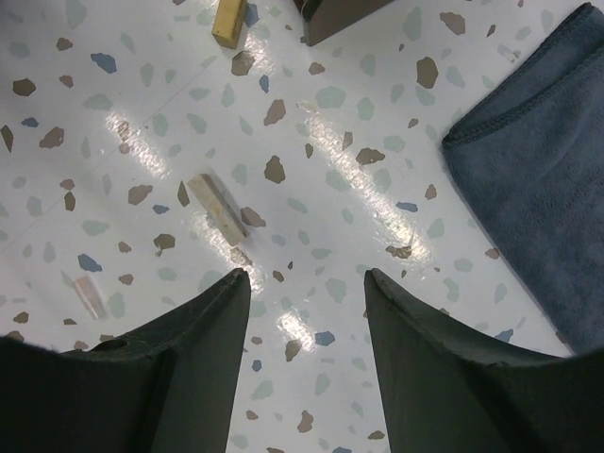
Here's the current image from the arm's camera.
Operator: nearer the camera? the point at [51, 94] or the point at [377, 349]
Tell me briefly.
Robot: The point at [377, 349].
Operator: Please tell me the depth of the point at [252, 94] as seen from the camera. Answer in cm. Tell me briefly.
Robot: Close to 26.2 cm.
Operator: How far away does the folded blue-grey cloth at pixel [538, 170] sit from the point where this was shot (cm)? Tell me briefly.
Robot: Depth: 25.5 cm.
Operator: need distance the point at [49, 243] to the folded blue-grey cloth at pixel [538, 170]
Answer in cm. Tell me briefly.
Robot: The distance is about 35.8 cm.
